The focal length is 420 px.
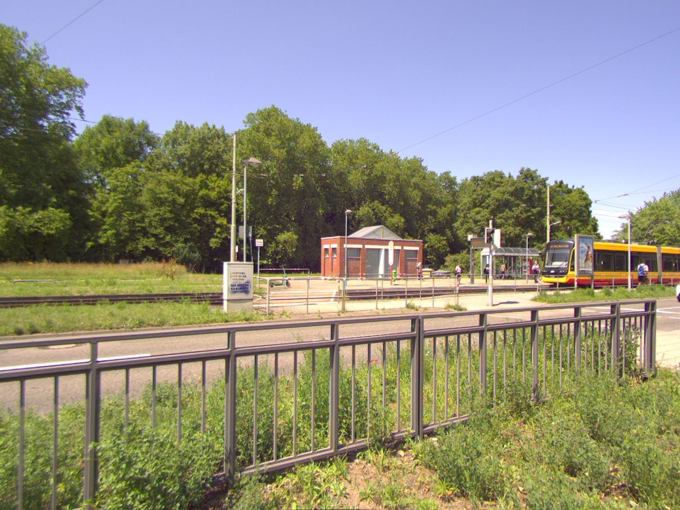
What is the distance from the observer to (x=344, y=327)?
1005cm

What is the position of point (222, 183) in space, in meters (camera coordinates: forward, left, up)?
(51.46, 14.45, 8.46)

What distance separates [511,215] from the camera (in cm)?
6062

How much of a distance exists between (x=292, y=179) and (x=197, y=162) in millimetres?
13706

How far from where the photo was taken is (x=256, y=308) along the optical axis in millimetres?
12151

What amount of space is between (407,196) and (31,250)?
2169 inches

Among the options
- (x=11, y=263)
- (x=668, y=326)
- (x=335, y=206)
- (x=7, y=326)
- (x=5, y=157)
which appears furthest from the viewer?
(x=335, y=206)

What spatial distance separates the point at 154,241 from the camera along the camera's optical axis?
46.8 metres

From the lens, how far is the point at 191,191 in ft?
168

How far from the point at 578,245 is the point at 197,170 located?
5294 centimetres

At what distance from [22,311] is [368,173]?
64.7 metres

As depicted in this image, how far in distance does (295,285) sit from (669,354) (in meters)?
18.1

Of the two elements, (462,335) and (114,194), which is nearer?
(462,335)

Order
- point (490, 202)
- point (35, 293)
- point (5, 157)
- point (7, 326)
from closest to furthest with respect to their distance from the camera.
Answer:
point (7, 326) → point (35, 293) → point (5, 157) → point (490, 202)

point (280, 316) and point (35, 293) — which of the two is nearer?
point (280, 316)

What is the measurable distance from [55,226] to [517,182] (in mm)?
55560

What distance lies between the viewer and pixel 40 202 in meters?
37.8

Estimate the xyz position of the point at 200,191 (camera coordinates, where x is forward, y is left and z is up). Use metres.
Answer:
(50.11, 16.82, 7.33)

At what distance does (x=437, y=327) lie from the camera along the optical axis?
33.9ft

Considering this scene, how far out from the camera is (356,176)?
68.1 m

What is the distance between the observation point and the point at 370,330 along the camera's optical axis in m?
9.67

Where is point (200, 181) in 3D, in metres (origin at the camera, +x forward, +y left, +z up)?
(52.29, 17.51, 8.82)

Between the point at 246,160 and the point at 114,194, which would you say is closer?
the point at 246,160
